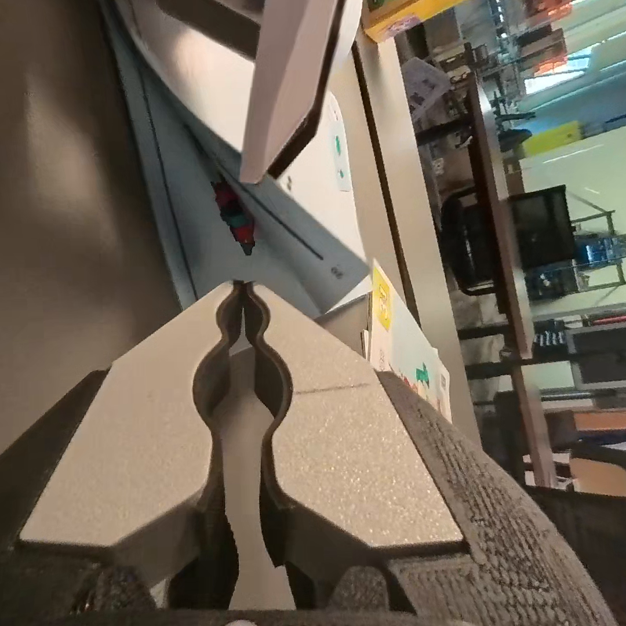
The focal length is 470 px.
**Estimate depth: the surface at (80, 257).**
Approx. 4.4 inches.

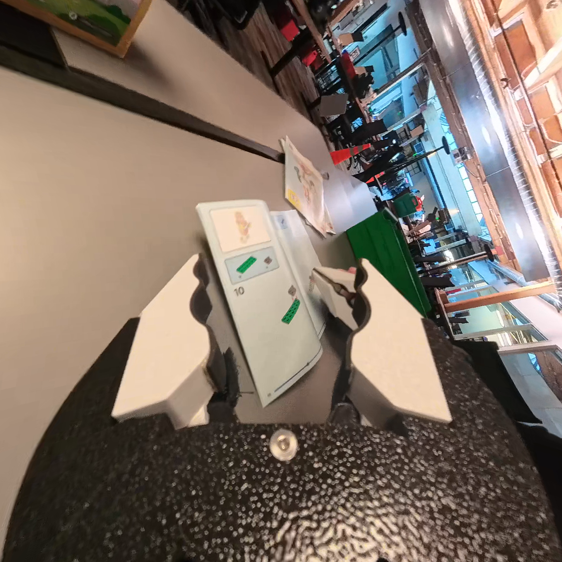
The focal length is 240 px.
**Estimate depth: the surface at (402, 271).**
Approx. 20.5 inches.

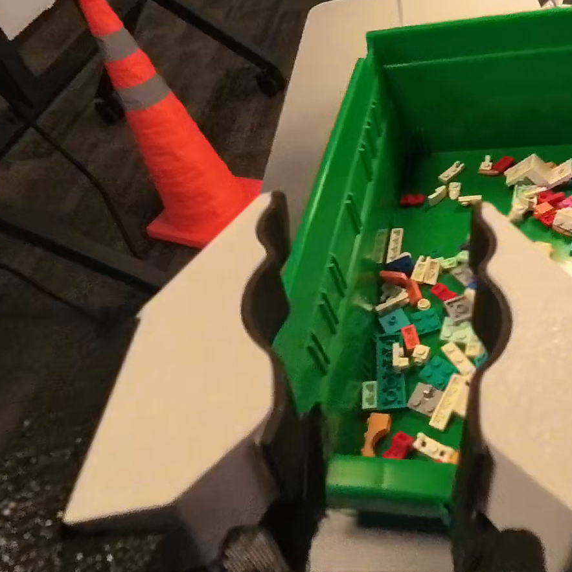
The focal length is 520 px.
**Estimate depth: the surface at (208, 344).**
Approx. 3.6 inches.

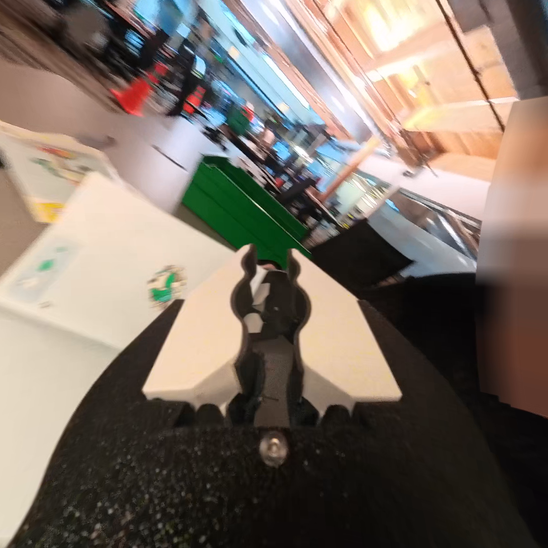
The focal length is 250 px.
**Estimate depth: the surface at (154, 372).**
Approx. 2.7 inches.

